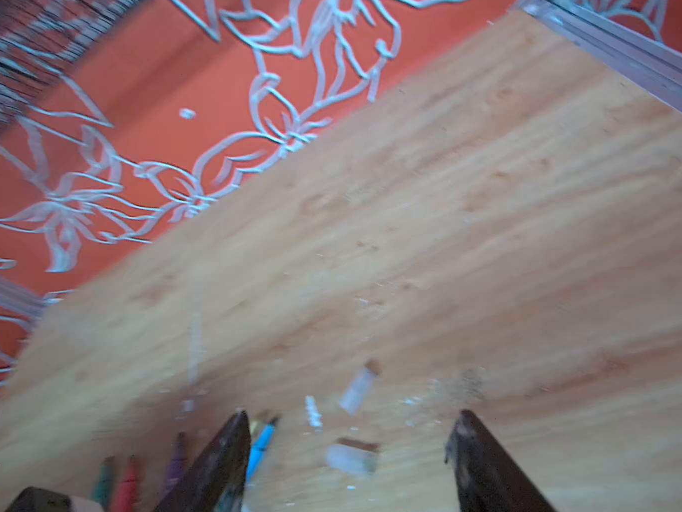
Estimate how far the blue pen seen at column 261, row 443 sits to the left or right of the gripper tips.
left 8 cm
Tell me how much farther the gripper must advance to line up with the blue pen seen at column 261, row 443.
13 cm
